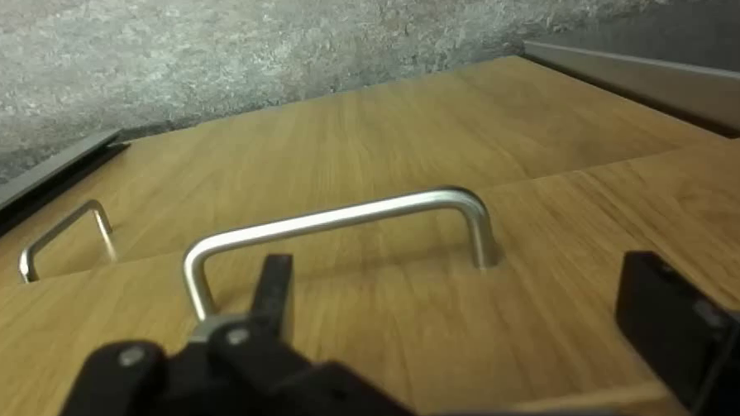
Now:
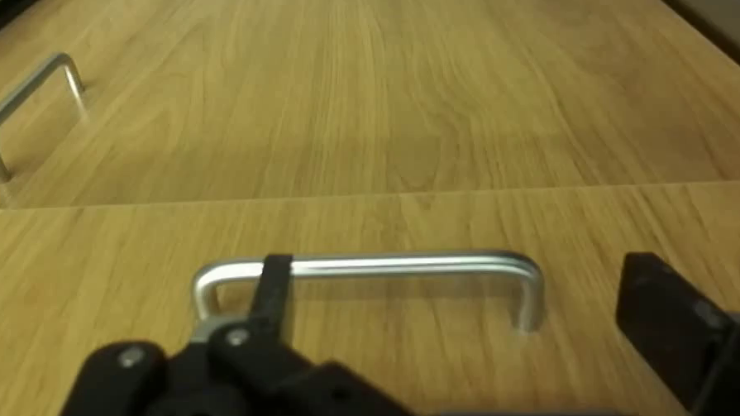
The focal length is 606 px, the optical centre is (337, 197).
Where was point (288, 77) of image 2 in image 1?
[288, 194]
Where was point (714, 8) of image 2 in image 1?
[656, 85]
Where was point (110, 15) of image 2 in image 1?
[135, 182]
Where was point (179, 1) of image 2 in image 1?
[194, 163]
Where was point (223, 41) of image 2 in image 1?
[232, 182]
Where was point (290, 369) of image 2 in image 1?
on the gripper
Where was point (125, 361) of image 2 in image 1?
on the gripper
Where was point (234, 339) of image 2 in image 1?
on the gripper
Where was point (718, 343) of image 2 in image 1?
on the gripper
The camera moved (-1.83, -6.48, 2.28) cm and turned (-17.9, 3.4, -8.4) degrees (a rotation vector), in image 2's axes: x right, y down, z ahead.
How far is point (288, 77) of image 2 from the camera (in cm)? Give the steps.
Same point in image 1: (288, 194)
Lens distortion: small
Corrected for the turn = (288, 194) rotated by (17.9, -3.4, 8.4) degrees = (263, -13)
Shift in y = -13 - 77 = -90 px
Pixels from centre = -13 - 197 = -210 px
Depth = (focal length × move down - pixels from centre × move ahead) / shift = (606 × (-6.48) - (-210) × 2.28) / (-90) = (-3926.88 - (-478.8)) / (-90) = -3448.08 / (-90) = 38.3 cm
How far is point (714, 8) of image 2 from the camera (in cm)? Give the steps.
Same point in image 1: (656, 85)
Lens distortion: small
Corrected for the turn = (656, 85) rotated by (17.9, -3.4, 8.4) degrees = (669, -71)
Shift in y = -71 - 8 = -79 px
Pixels from centre = -71 - 197 = -268 px
Depth = (focal length × move down - pixels from centre × move ahead) / shift = (606 × (-6.48) - (-268) × 2.28) / (-79) = (-3926.88 - (-611.04)) / (-79) = -3315.84 / (-79) = 42.0 cm
